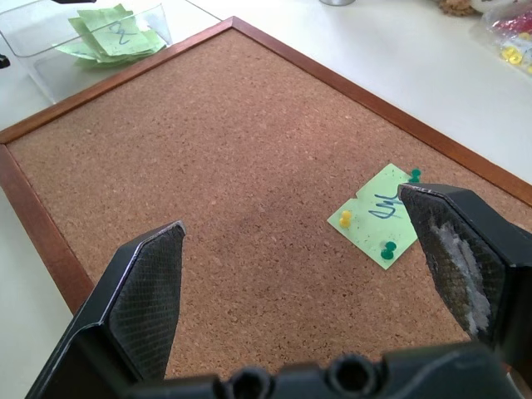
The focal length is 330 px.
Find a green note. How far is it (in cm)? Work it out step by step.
Pixel: (379, 220)
Opposite edges: (359, 189), (413, 242)
Size in the image = √((413 − 359)² + (242 − 189)²) = 76 px
Actual size ≈ 5.3 cm
Depth = focal length × actual size / size in the image = 330 × 5.3 / 76 = 23.0 cm
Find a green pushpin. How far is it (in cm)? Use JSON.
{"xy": [386, 253], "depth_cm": 21.9}
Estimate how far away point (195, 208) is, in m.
0.244
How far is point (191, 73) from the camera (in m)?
0.335
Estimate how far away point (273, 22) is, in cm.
40.6
